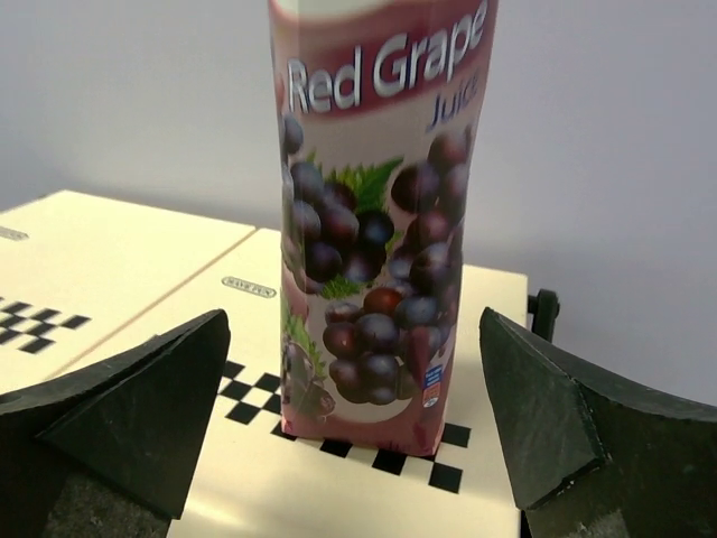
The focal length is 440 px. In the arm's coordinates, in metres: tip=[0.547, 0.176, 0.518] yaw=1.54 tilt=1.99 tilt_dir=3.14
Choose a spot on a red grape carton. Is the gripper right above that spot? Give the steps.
Red grape carton: pixel (379, 79)
Spot straight below the gripper: (351, 321)
Gap right in the picture ≈ 0.005 m
Gap up in the picture ≈ -0.003 m
Picture right, in the arm's axes = (cos(yaw), sin(yaw)) = (cos(1.54), sin(1.54)) = (0.031, 1.000)
Picture up, in the arm's axes = (-sin(yaw), cos(yaw)) = (-1.000, 0.031)
Move = gap right × picture right + gap up × picture up = 0.005 × (0.031, 1.000) + (-0.003) × (-1.000, 0.031) = (0.003, 0.005) m
New position = tip + move = (0.547, 0.176) + (0.003, 0.005) = (0.550, 0.181) m
Distance to move = √(0.003² + 0.005²) = 0.006 m
Lined up (within 0.02 m)? 0.006 < 0.02, so yes
